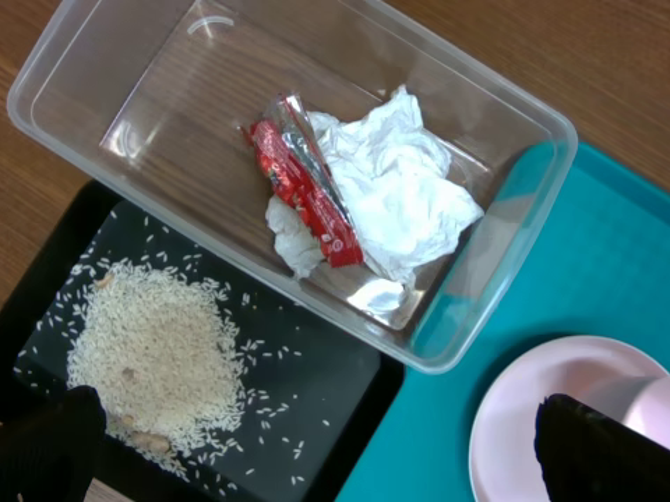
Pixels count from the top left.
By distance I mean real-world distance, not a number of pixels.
> Between pixel x=492, y=378 and pixel x=458, y=297, how far is it?
9.7 cm
> Based on this photo, what's the distance between pixel x=120, y=89 and pixel x=480, y=131?
28.3 cm
> I need the actual distance from pixel x=538, y=353 to pixel x=258, y=57, not the on-screen one.
33.4 cm
> Need depth of pixel x=258, y=57 from the camera.
37.7 cm
> From where this photo was taken, how far away is pixel x=120, y=89?
34.7 cm
